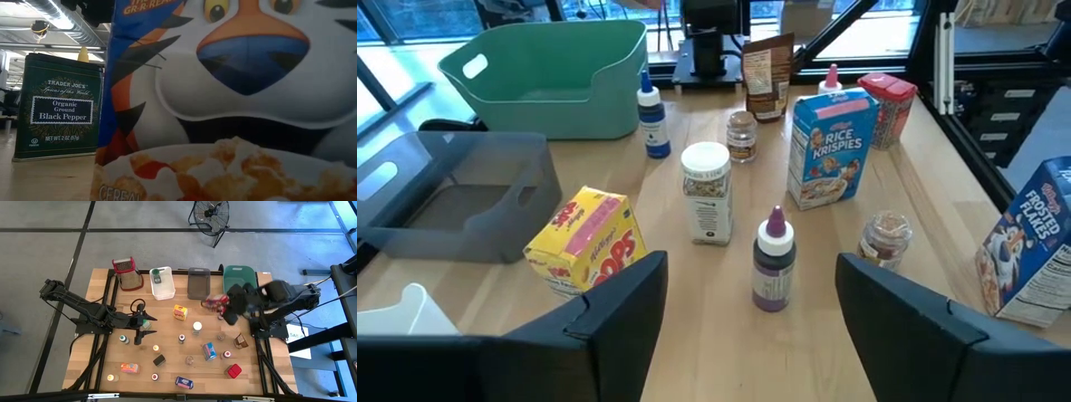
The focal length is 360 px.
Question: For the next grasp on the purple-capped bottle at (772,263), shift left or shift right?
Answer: right

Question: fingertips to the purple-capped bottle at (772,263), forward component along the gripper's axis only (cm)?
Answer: 16 cm

